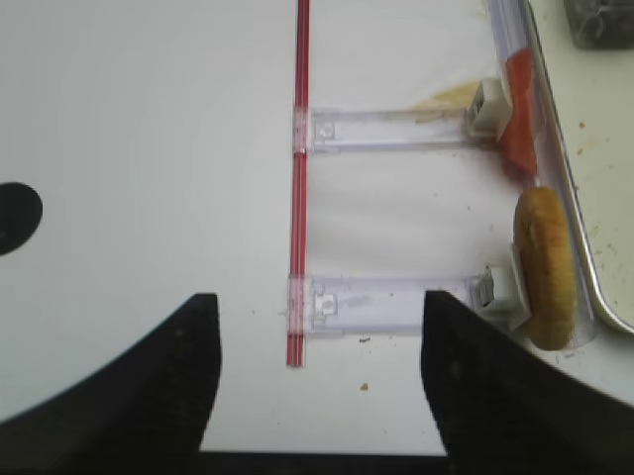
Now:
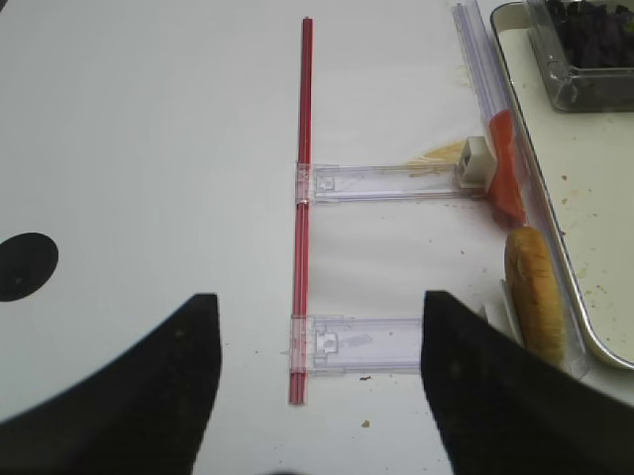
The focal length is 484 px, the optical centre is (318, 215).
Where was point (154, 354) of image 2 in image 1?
on the gripper
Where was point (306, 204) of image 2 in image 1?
[304, 153]
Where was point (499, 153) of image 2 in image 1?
[516, 101]
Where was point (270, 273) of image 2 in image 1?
[266, 229]
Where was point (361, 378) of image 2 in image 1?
[360, 340]
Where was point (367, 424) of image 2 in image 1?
[365, 386]
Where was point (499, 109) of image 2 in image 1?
[517, 46]
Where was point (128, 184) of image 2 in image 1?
[110, 129]
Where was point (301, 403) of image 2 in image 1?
[299, 365]
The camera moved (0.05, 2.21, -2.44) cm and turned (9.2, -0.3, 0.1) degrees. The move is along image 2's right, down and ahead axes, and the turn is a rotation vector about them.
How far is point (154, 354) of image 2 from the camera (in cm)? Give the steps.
Same point in image 1: it moves with the camera, so can't triangulate
Depth by eye ≈ 8.6 cm
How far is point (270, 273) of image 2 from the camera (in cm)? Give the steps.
Same point in image 1: (266, 229)
Lens distortion: small
Without the rotation = (266, 229) rotated by (-9.2, 0.3, -0.1) degrees = (268, 308)
Disparity in y = 308 − 273 = 35 px
Pixels from centre = 308 − 215 = 93 px
Depth = (focal length × move down − pixels from centre × move ahead) / disparity = (484 × 2.21 − 93 × (-2.44)) / 35 = (1069.64 − (-226.92)) / 35 = 1296.56 / 35 = 37.0 cm
